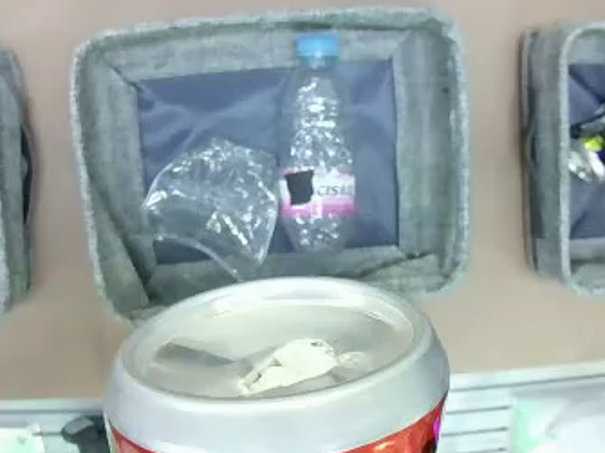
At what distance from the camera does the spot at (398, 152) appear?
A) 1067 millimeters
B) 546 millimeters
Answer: B
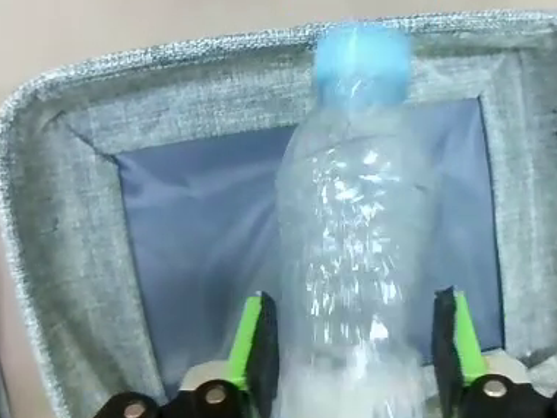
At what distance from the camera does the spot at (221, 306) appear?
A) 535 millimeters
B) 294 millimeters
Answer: B
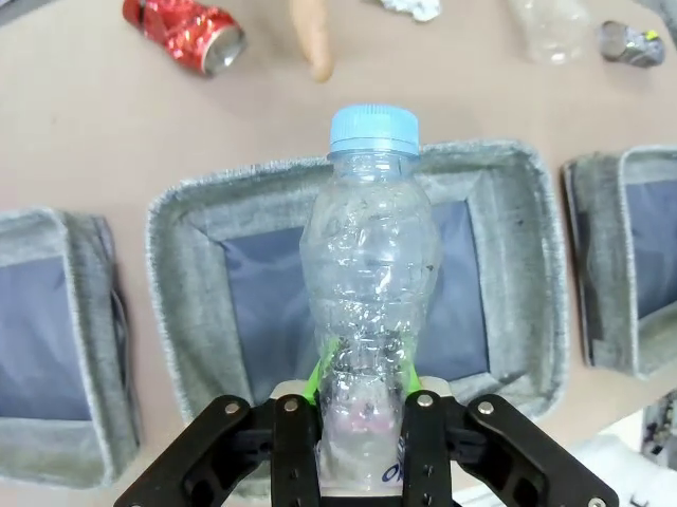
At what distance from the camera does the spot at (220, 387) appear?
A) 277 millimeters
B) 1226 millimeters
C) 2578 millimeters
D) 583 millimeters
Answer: A
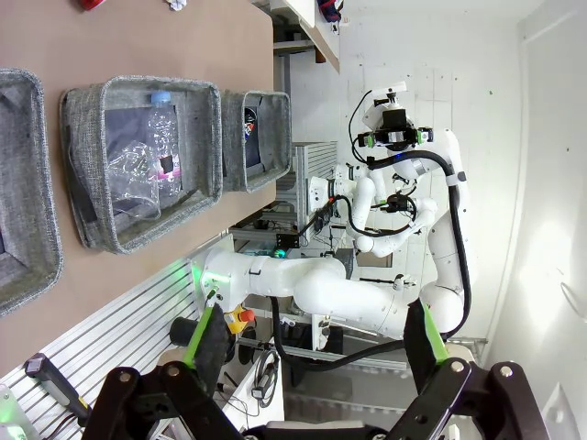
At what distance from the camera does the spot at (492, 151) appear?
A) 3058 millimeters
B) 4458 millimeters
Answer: A
